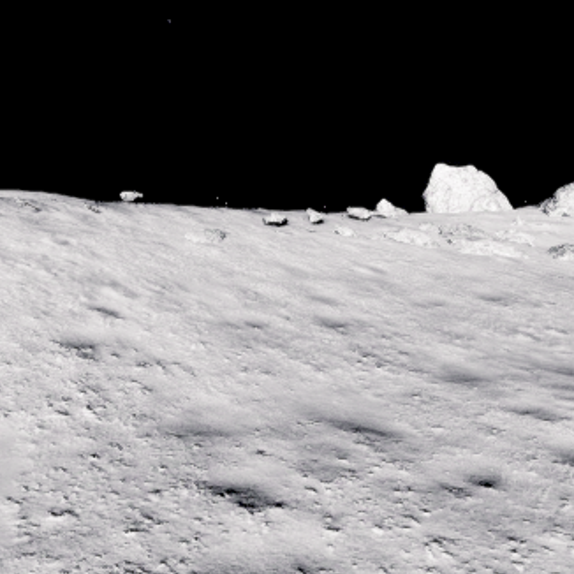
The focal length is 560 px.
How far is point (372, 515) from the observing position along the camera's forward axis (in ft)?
16.1

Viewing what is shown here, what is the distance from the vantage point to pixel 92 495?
4.65 metres

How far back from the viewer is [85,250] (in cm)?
1060

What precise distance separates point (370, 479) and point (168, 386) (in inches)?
101

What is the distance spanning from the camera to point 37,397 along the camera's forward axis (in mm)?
5996

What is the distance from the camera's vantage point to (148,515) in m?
4.51

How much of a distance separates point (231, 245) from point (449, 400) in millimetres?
6856

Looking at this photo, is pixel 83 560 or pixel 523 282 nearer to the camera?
pixel 83 560

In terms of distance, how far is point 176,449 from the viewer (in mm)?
5519

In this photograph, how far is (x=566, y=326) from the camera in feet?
35.9

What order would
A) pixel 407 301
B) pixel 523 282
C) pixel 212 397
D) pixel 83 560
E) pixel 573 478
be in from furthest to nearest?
pixel 523 282 > pixel 407 301 > pixel 212 397 > pixel 573 478 > pixel 83 560

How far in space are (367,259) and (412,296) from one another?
2.23 metres

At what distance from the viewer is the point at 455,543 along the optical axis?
15.4 feet

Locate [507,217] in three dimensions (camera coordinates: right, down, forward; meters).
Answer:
(7.40, -2.45, 19.44)

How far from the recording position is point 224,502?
4.80 metres

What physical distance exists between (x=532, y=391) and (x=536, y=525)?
322 cm

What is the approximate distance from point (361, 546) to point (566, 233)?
15.6 metres

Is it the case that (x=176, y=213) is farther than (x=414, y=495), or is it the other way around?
(x=176, y=213)

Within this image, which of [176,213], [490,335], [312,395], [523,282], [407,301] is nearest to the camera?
[312,395]

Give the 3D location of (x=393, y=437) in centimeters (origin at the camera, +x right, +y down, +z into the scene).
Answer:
(110, 156, 635)

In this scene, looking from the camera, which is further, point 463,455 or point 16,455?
point 463,455

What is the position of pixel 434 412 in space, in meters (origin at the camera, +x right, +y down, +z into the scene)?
(1.73, 1.46, 7.13)

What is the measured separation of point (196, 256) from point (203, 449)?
265 inches
